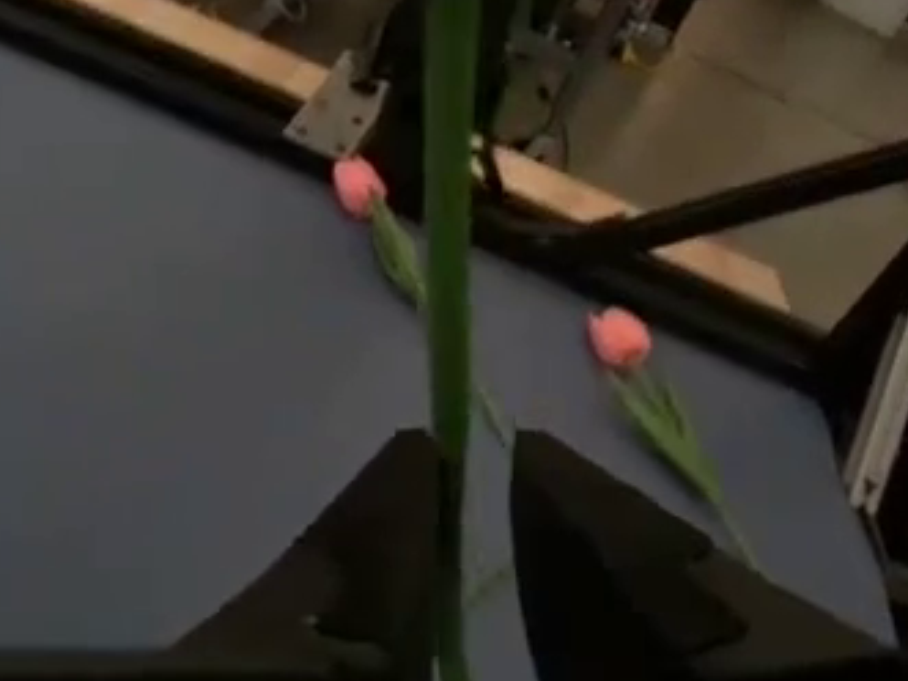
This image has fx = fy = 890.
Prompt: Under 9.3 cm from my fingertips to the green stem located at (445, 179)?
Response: Yes.

